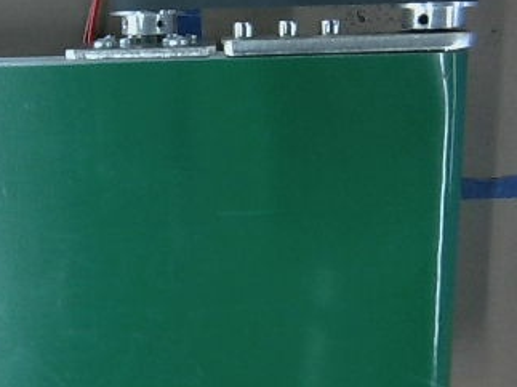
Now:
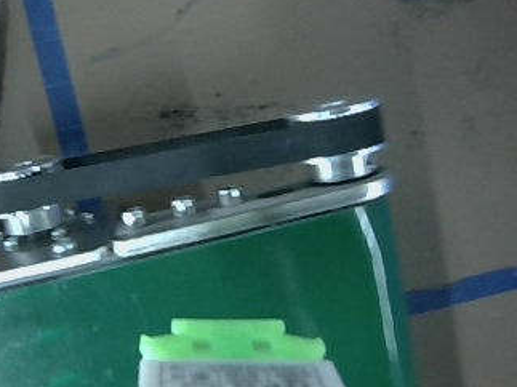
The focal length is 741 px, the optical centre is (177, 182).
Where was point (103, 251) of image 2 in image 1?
[212, 49]
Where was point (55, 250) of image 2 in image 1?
[168, 44]
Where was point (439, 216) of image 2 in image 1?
[499, 113]
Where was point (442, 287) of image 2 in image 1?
[489, 179]
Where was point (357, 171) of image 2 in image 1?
[447, 22]
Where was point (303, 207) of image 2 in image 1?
[393, 42]
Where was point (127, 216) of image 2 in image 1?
[238, 27]
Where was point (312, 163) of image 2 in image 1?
[409, 8]
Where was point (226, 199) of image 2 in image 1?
[326, 29]
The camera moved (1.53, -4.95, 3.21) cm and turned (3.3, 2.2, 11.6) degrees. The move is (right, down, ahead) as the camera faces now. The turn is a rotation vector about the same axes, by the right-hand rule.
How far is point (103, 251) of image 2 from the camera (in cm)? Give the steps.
Match in image 1: (212, 49)
Lens distortion: small
Without the rotation = (212, 49) rotated by (-3.3, -2.2, -11.6) degrees = (161, 91)
Parallax in y = 91 − 251 = -160 px
Pixels from centre = 91 − 182 = -91 px
Depth = (focal length × move down − pixels from centre × move ahead) ÷ parallax = (741 × (-4.95) − (-91) × 3.21) ÷ (-160) = (-3667.95 − (-292.11)) ÷ (-160) = -3375.84 ÷ (-160) = 21.1 cm
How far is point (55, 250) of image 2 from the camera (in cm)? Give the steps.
Match in image 1: (168, 44)
Lens distortion: small
Without the rotation = (168, 44) rotated by (-3.3, -2.2, -11.6) degrees = (117, 95)
Parallax in y = 95 − 250 = -155 px
Pixels from centre = 95 − 182 = -87 px
Depth = (focal length × move down − pixels from centre × move ahead) ÷ parallax = (741 × (-4.95) − (-87) × 3.21) ÷ (-155) = (-3667.95 − (-279.27)) ÷ (-155) = -3388.68 ÷ (-155) = 21.9 cm
